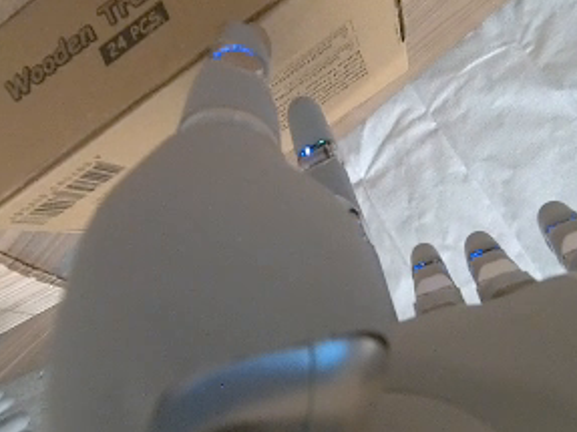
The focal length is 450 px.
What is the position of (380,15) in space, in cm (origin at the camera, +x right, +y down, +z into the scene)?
(4.4, -8.8, 20.4)

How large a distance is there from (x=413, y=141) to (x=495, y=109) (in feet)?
0.317

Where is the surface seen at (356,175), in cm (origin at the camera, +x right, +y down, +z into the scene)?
(8.9, -4.8, 56.0)

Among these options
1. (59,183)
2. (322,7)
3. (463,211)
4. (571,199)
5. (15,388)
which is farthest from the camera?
(15,388)

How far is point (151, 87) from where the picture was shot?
0.177 meters

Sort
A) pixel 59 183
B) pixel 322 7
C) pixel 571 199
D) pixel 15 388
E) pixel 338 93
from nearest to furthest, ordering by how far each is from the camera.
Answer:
1. pixel 322 7
2. pixel 59 183
3. pixel 338 93
4. pixel 571 199
5. pixel 15 388

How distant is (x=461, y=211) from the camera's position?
0.488m

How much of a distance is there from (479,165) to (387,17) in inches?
12.29

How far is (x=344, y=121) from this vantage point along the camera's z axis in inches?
20.54

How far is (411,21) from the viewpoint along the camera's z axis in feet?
1.245

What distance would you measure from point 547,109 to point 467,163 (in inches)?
3.69

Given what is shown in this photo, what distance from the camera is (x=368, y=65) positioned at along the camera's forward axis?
0.246m

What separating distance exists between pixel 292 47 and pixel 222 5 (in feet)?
0.115

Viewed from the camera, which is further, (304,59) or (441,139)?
(441,139)

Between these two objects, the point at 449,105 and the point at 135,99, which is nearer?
the point at 135,99

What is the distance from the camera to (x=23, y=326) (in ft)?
1.961

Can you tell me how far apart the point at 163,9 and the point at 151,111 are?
37mm

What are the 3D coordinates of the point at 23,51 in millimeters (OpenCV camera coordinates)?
(-111, -65, 196)

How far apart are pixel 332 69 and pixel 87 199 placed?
136mm

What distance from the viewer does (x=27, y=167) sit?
19.3 cm

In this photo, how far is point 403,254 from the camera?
1.747 feet

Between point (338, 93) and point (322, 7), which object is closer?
point (322, 7)

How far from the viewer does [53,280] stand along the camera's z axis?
19.18 inches
